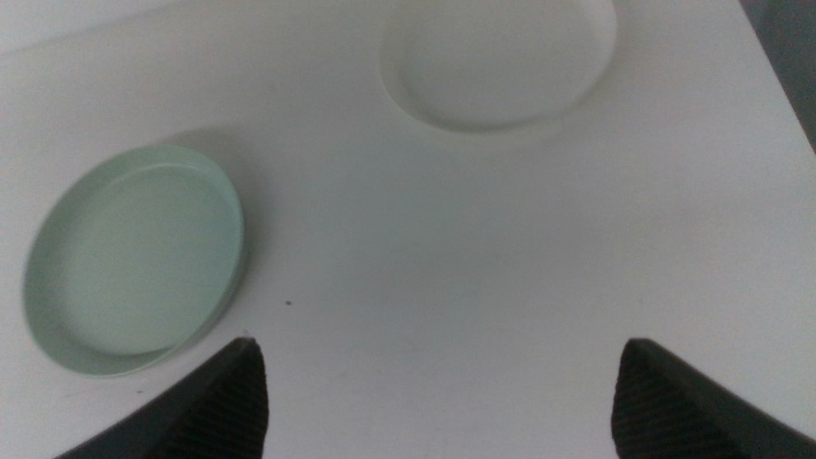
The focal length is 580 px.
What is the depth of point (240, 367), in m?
0.103
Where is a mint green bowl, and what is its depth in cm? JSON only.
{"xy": [134, 259], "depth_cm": 46.8}
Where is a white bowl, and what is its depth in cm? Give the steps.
Position in the image: (501, 58)
Opposite edges: (380, 66), (607, 66)
Apparent span = 607 - 380 = 227 px
Real span ~ 17.6 cm
Distance from the camera = focal length * real span / apparent span = 580 * 17.6 / 227 = 45.0 cm
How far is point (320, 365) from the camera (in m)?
0.399
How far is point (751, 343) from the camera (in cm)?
35.1
